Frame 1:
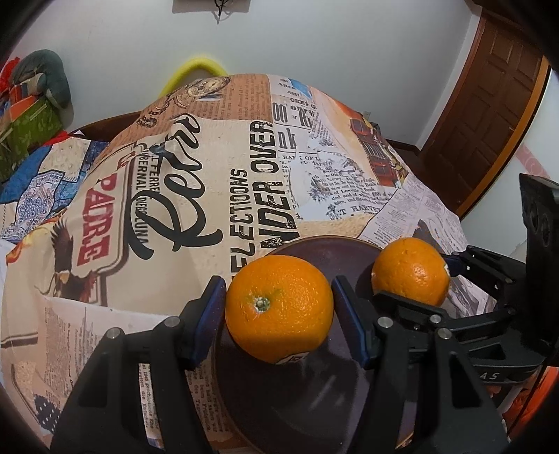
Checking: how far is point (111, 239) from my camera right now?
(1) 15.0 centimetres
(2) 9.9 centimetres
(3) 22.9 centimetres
1
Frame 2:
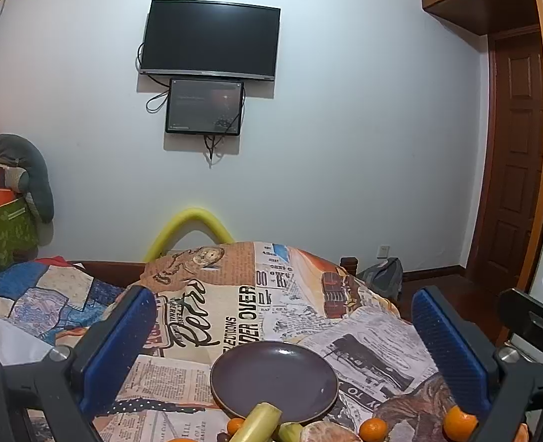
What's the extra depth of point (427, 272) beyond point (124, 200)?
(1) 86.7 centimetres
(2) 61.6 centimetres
2
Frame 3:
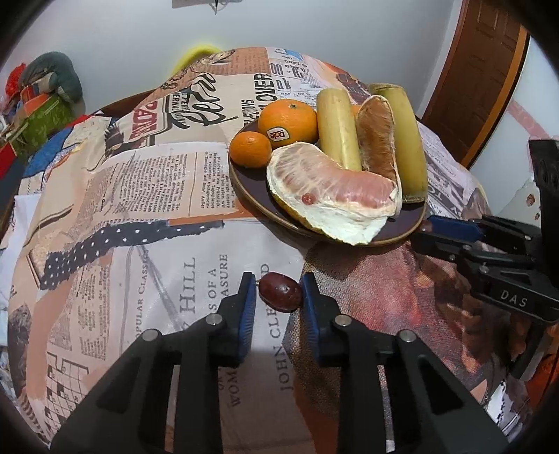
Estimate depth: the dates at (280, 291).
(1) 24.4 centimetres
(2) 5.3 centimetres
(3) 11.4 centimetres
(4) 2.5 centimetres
3
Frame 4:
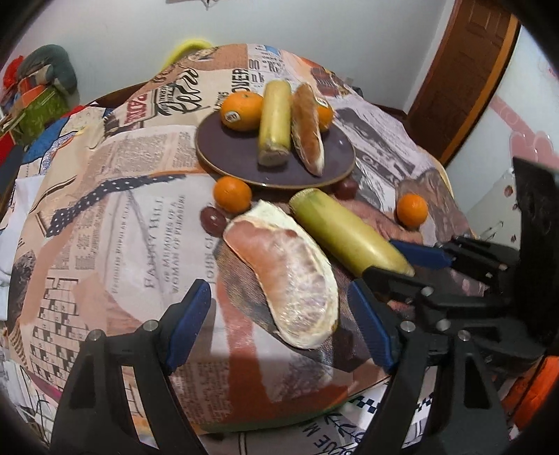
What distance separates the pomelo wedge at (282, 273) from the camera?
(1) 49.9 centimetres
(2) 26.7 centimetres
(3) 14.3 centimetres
3
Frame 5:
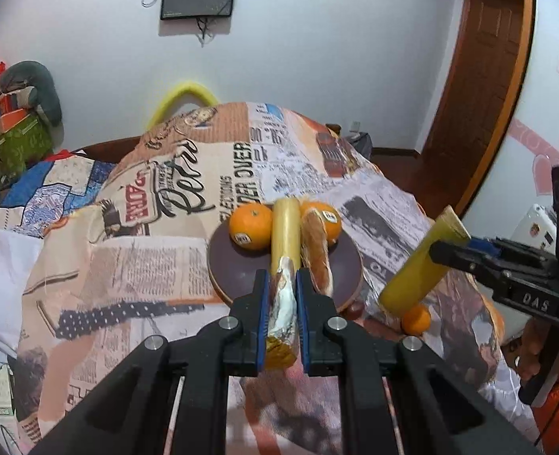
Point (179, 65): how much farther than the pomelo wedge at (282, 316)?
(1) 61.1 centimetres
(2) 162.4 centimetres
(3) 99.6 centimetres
3
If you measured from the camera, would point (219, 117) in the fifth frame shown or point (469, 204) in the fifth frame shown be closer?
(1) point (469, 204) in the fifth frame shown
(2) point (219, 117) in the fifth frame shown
2
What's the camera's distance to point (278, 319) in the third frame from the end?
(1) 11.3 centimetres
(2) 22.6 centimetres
1
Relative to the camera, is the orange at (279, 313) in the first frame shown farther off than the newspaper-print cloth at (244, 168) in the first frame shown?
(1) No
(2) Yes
1
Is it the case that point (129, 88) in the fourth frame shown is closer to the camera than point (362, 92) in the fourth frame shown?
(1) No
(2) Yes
2
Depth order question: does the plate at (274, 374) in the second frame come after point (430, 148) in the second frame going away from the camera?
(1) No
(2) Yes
1
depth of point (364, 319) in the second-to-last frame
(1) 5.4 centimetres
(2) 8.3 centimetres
2
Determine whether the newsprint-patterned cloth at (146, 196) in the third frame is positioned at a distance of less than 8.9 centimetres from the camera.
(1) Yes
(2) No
2
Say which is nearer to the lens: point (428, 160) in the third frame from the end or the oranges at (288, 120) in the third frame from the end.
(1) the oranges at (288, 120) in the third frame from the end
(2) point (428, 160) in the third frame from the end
1
